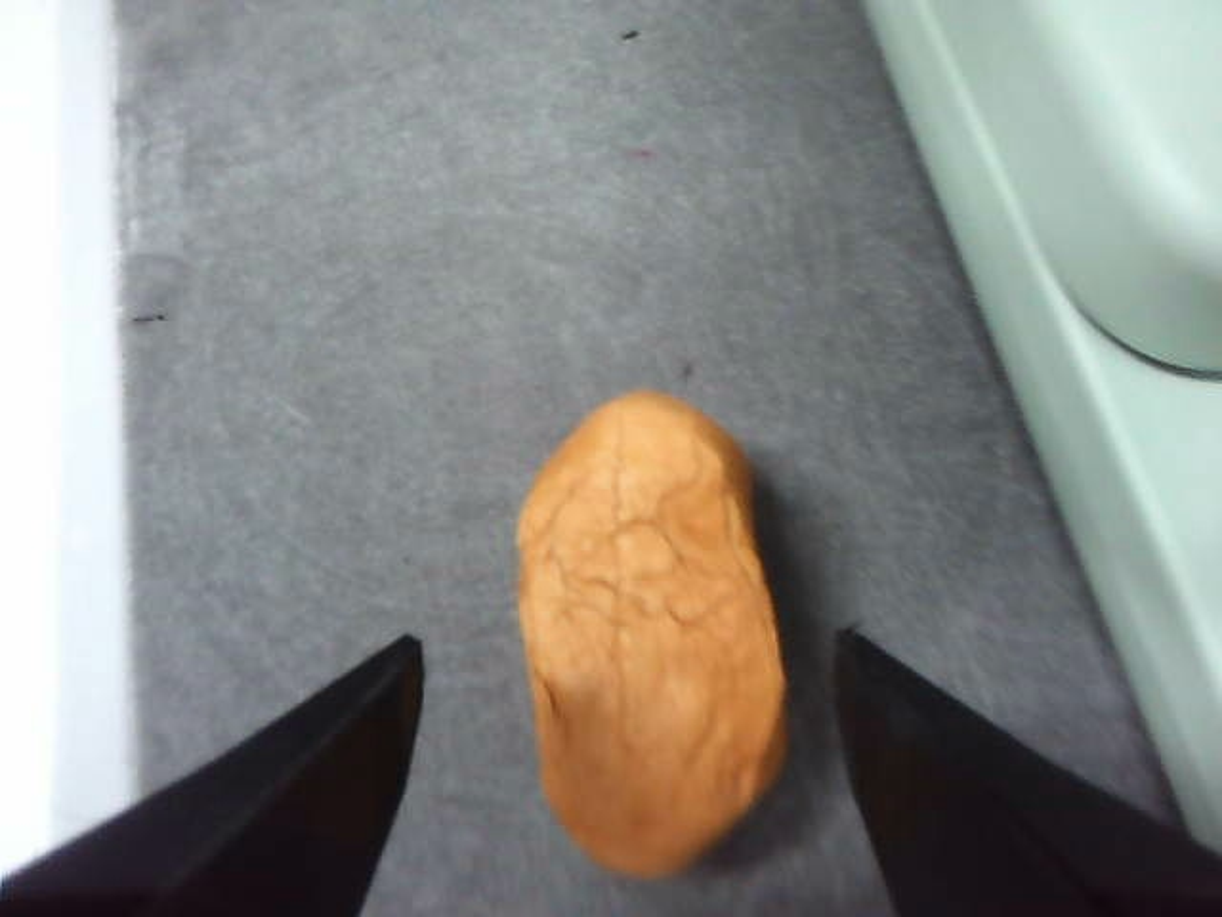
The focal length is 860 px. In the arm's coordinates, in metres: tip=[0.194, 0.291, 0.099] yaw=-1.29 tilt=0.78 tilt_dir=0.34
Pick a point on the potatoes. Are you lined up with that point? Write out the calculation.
Potatoes: at (650, 623)
Where the gripper would land if lowered vertically: (639, 691)
Error right in the image ~ 0.001 m
Error up in the image ~ 0.012 m
Image right, in the arm's axes = (cos(yaw), sin(yaw)) = (cos(-1.29), sin(-1.29)) = (0.277, -0.961)
Image up, in the arm's axes = (-sin(yaw), cos(yaw)) = (0.961, 0.277)
Move = error right * image right + error up * image up = 0.001 * (0.277, -0.961) + 0.012 * (0.961, 0.277) = (0.012, 0.002) m
Target = tip + move = (0.194, 0.291) + (0.012, 0.002) = (0.206, 0.293) m
Distance to move = sqrt(0.012**2 + 0.002**2) = 0.012 m
Lined up (within 0.02 m)? 0.012 < 0.02, so yes
